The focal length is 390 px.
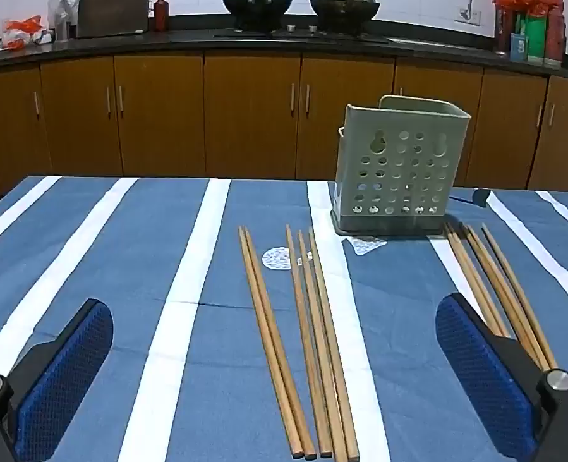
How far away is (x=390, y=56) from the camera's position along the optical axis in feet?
4.62

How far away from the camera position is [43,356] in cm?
8.1

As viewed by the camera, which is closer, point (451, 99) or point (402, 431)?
point (402, 431)

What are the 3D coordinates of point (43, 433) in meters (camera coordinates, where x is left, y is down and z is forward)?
(0.054, 0.048, 0.068)

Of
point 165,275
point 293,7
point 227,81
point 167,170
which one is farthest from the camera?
point 293,7

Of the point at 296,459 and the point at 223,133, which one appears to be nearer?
the point at 296,459

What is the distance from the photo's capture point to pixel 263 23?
59.74 inches

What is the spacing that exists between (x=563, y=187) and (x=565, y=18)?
3.278ft

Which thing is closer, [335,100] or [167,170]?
[335,100]

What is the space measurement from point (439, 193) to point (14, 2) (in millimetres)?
2542

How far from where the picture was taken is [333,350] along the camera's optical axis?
281 mm

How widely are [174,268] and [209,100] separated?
1264 mm

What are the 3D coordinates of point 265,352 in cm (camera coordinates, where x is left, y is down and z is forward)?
(1.4, 9.1, 28.3)

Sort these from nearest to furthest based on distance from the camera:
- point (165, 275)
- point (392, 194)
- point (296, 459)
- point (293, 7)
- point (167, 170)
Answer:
point (296, 459) < point (165, 275) < point (392, 194) < point (167, 170) < point (293, 7)

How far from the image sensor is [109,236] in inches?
15.70

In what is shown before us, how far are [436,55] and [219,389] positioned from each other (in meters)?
1.57

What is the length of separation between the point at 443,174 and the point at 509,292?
148 mm

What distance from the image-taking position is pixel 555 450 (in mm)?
48

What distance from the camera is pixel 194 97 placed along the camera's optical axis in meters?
1.47

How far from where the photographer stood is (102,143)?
5.097ft

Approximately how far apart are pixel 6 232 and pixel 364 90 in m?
1.40

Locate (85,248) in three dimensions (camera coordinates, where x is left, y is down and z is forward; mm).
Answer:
(209, 23, 375)

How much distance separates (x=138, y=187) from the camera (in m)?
0.50
